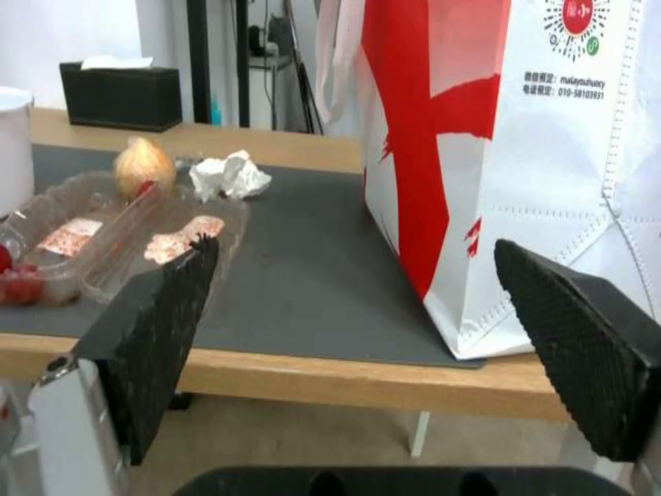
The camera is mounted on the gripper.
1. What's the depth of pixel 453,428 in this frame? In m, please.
roughly 1.158 m
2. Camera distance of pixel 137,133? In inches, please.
roughly 29.5 in
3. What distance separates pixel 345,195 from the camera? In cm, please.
roughly 53.3 cm
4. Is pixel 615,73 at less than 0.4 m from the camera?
yes
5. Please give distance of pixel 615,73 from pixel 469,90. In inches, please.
roughly 3.7 in
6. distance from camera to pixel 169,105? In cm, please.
roughly 79.0 cm
